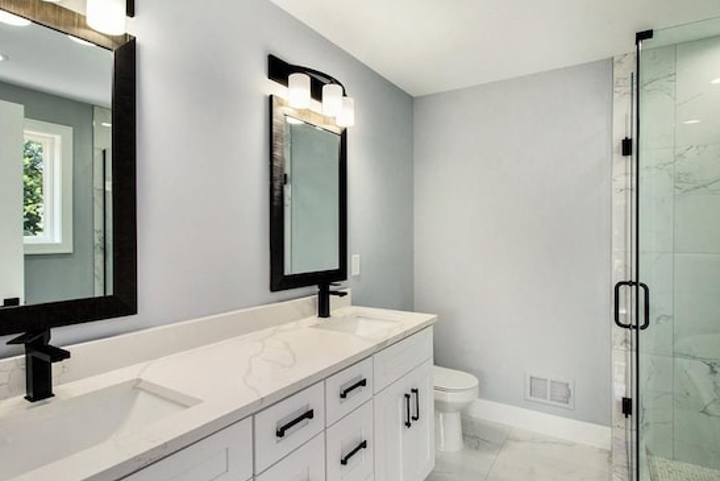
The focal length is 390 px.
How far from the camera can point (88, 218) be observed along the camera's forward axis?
1194 millimetres

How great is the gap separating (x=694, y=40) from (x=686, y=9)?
0.58 feet

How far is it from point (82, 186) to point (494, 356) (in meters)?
2.56

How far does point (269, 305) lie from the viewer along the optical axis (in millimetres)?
1772

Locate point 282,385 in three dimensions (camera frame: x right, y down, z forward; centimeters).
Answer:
(-21, 39, 105)

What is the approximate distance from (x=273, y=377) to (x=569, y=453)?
2118 millimetres

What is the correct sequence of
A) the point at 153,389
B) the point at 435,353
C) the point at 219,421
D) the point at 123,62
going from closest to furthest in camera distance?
the point at 219,421, the point at 153,389, the point at 123,62, the point at 435,353

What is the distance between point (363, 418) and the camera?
141 centimetres

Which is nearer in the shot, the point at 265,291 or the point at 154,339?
the point at 154,339

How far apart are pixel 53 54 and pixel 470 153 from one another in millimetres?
2388

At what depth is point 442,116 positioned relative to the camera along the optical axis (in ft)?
9.64

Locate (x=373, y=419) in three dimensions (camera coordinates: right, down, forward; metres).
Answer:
(0.05, 0.68, 1.46)

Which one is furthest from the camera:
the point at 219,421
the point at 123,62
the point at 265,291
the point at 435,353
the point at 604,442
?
the point at 435,353

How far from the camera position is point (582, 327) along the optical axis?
2456 millimetres

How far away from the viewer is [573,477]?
208 centimetres

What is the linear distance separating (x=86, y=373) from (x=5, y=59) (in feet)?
2.89

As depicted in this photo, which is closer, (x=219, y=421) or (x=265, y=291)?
(x=219, y=421)

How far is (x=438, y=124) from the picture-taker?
9.70 ft

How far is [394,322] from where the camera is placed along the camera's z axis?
1.91m

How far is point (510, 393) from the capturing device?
8.76 feet

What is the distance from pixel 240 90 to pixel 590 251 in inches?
86.9

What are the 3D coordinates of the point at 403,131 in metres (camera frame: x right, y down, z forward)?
(0.33, -0.82, 2.93)

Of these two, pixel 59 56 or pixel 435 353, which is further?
pixel 435 353
